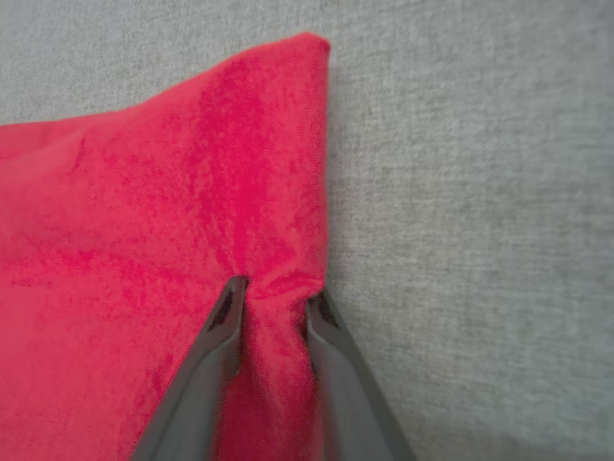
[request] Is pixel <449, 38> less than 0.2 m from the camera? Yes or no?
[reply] Yes
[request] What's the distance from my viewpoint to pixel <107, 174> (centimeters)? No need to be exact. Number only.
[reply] 10
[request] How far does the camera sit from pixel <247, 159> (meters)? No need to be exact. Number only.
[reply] 0.09
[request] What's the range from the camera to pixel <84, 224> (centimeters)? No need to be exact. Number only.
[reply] 10
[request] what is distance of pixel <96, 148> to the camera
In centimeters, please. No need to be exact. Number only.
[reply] 10
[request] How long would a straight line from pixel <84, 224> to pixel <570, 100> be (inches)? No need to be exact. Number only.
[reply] 5
